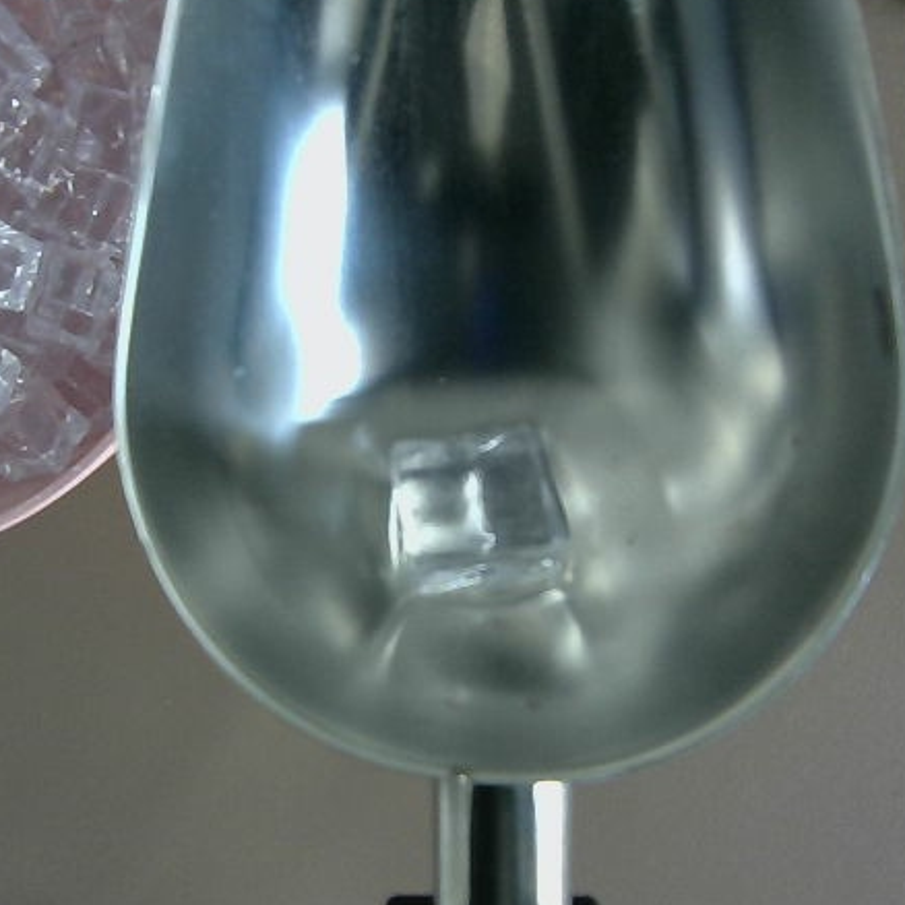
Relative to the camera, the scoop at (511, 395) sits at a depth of 153 millimeters.
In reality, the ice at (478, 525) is 26 millimeters wide.
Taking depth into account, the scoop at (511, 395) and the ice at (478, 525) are 23 millimeters apart.
